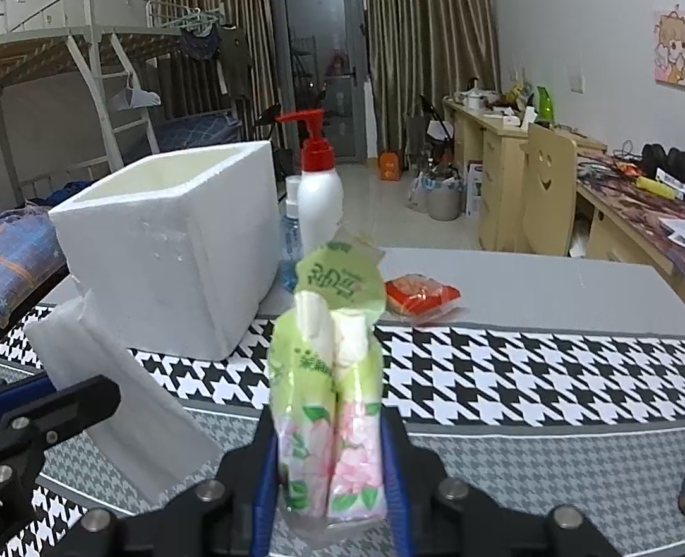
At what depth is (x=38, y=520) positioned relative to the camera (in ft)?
0.587

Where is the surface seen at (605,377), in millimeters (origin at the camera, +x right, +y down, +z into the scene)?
(240, 82, 284)

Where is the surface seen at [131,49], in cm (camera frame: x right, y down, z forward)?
(-159.1, -182.8, 229.6)

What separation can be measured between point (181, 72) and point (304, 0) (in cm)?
144.5

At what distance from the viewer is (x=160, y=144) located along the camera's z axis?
3.060 metres

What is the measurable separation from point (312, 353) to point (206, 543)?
63 mm

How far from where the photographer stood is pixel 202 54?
8.032ft

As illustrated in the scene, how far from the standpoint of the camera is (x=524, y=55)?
237.3 cm

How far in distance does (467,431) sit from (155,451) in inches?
8.25

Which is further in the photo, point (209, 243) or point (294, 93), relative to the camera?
point (294, 93)

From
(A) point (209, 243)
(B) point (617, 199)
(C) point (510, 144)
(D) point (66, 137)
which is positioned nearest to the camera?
(A) point (209, 243)

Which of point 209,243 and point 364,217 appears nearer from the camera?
point 209,243

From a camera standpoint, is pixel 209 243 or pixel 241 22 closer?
pixel 209 243

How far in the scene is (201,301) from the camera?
11.77 inches

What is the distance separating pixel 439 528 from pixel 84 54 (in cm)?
242.0

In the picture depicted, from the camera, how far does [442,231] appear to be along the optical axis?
2.386m

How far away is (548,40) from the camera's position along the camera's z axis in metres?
1.910

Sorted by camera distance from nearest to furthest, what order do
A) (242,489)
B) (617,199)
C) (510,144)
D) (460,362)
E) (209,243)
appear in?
(242,489) < (209,243) < (460,362) < (617,199) < (510,144)

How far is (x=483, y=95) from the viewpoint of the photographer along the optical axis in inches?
97.95

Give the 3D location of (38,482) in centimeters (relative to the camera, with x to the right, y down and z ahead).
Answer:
(-24.8, 15.9, 20.8)

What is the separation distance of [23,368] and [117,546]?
43.0 centimetres

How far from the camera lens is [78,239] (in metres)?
0.291

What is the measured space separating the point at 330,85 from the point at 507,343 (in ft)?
12.502
